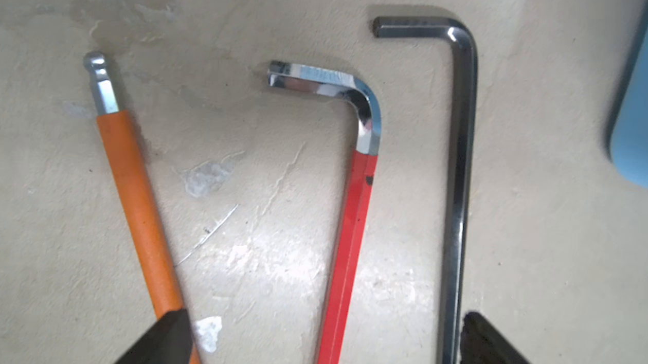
Input: Sorting the red-sleeved chrome hex key at pixel (352, 222) and the plain black hex key at pixel (460, 185) by pixel x in ascending order, which comes first, the plain black hex key at pixel (460, 185) or the red-sleeved chrome hex key at pixel (352, 222)?
Output: the red-sleeved chrome hex key
Input: Dragging the mouse pointer from the orange-sleeved hex key at pixel (136, 201) to the red-sleeved chrome hex key at pixel (352, 222) in this image, which way would it move, right or left?
Output: right
